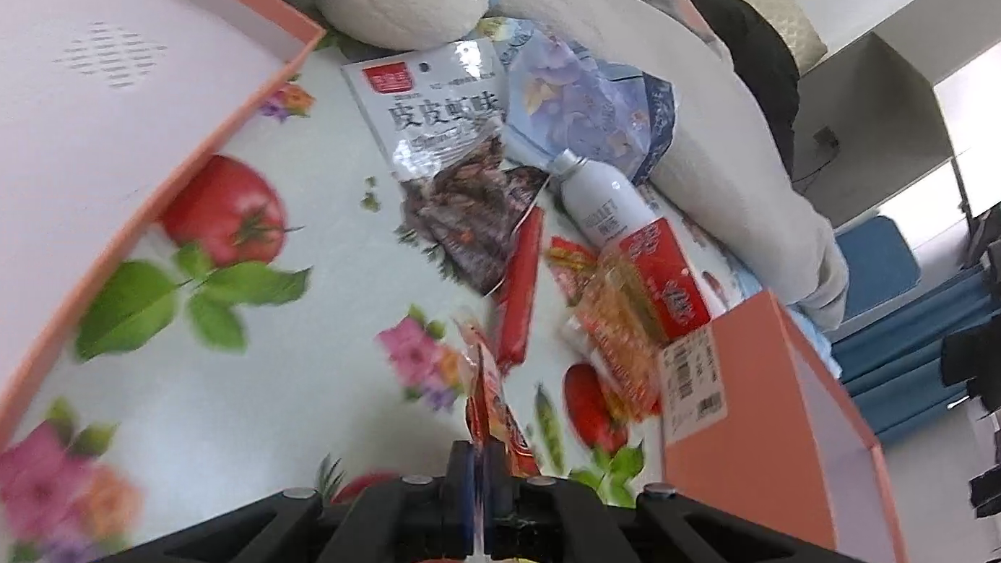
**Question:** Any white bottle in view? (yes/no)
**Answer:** yes

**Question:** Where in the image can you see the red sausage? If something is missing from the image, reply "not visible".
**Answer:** [521, 286]

